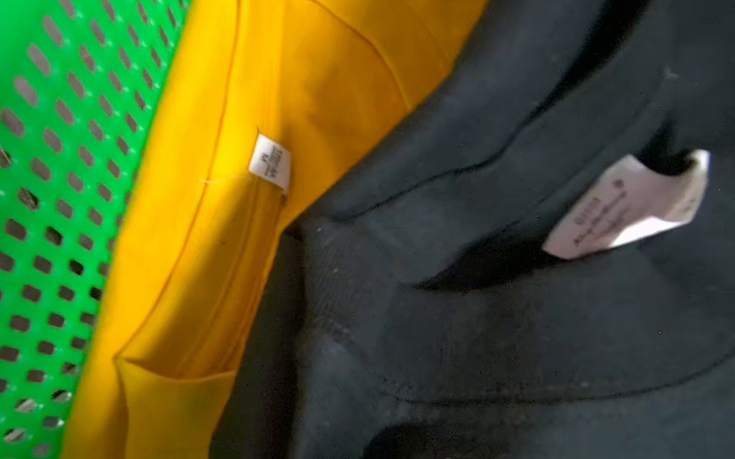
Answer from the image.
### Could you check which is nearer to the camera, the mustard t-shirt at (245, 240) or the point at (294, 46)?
The mustard t-shirt at (245, 240)

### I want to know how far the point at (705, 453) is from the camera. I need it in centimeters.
10.8 centimeters

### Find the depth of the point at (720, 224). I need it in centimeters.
12.6 centimeters

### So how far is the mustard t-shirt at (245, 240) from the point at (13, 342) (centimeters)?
7.4 centimeters

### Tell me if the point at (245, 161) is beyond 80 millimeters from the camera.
Yes

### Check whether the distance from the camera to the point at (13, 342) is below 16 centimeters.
Yes

